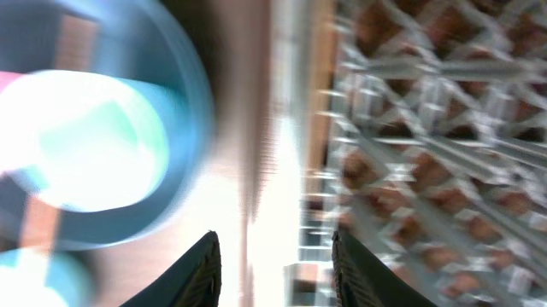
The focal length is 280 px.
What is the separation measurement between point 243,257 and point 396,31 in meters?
0.233

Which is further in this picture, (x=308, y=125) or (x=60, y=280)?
(x=60, y=280)

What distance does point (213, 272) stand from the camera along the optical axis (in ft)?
0.289

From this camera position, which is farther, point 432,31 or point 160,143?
point 432,31

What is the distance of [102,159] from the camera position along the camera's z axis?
15.7 cm

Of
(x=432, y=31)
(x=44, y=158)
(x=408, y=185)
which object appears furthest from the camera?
(x=408, y=185)

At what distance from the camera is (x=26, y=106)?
0.150m

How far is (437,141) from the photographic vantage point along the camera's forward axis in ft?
0.694

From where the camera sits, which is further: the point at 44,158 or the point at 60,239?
the point at 60,239

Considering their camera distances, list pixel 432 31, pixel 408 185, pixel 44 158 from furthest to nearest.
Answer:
1. pixel 408 185
2. pixel 432 31
3. pixel 44 158

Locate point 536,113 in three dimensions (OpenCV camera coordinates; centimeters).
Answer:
(19.7, -2.8, 20.4)

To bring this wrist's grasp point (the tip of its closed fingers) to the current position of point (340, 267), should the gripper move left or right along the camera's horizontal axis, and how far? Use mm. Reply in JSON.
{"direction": "right", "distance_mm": 23}

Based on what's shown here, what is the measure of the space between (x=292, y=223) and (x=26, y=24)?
0.862ft

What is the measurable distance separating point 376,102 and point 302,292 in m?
0.195

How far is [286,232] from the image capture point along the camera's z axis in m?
0.257

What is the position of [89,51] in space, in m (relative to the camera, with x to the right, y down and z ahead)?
(-0.145, -0.081, 0.220)

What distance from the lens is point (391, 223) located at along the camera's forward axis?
0.241 meters

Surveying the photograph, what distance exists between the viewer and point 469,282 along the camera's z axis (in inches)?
9.99

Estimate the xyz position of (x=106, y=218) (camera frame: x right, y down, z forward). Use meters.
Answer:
(-0.138, 0.056, 0.230)

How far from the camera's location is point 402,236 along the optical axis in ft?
0.807

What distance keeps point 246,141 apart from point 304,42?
92 mm

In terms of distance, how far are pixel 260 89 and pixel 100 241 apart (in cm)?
17.3

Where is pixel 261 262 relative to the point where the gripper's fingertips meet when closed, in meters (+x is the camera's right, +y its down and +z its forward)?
(-0.008, 0.072, 0.173)

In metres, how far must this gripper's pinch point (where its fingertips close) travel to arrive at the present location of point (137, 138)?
0.102

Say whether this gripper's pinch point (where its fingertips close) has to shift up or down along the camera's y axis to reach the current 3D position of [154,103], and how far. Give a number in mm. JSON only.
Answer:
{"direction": "up", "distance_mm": 65}

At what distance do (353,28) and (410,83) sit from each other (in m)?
0.059

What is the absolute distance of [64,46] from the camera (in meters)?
0.221
